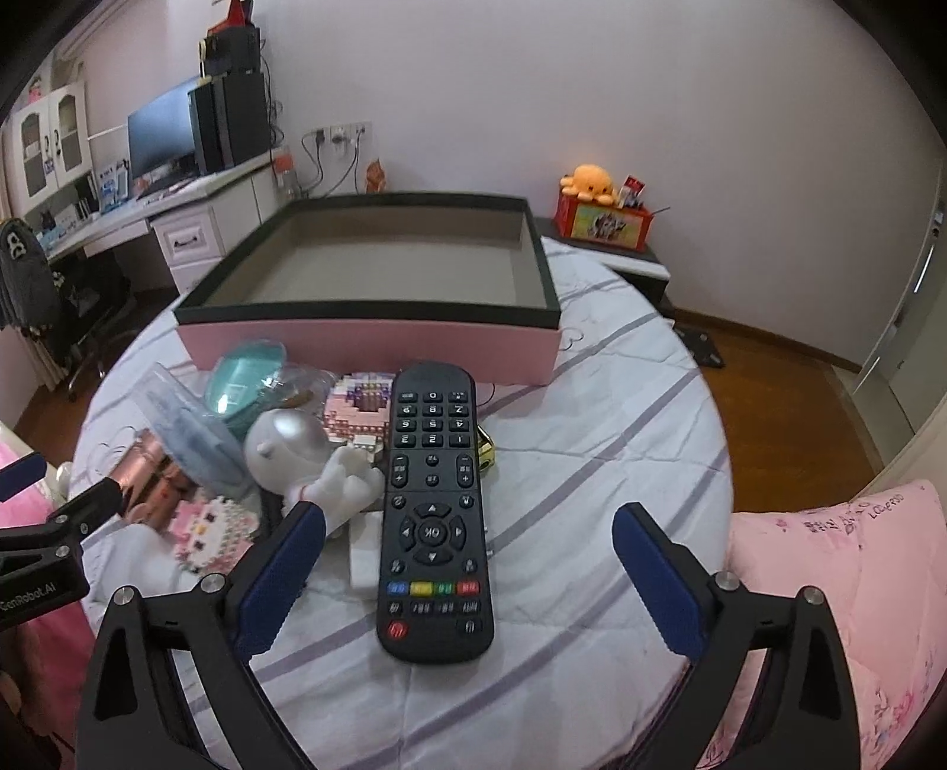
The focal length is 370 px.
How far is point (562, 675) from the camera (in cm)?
12.3
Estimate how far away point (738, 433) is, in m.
1.128
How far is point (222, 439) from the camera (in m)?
0.156
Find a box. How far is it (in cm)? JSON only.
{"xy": [622, 228], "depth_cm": 110.5}
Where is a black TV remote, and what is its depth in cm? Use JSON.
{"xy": [435, 610], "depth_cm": 12.2}
